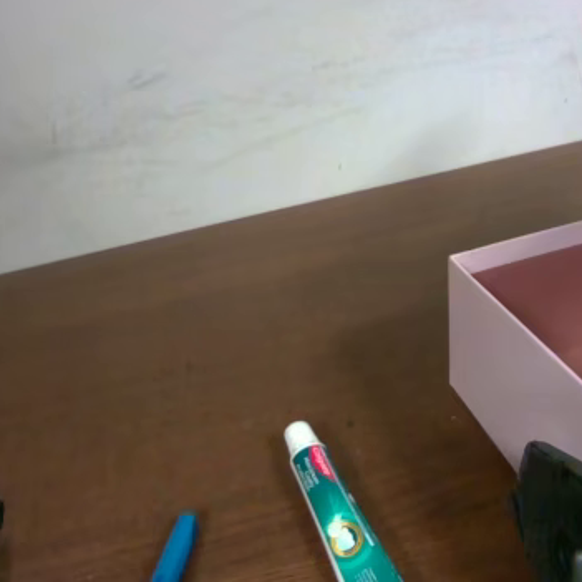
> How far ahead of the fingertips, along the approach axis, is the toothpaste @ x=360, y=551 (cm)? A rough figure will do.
9 centimetres.
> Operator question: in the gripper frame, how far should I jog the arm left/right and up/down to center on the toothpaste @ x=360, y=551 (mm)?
45 millimetres to the right and 136 millimetres down.
